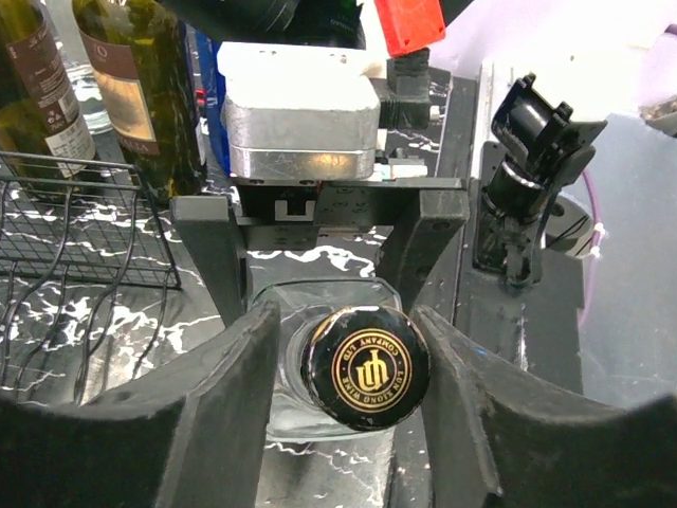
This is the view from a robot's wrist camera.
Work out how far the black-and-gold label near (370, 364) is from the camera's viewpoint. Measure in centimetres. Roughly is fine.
11 centimeters.
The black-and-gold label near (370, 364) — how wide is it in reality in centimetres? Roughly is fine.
2 centimeters.
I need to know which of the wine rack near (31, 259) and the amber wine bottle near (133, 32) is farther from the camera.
The wine rack.
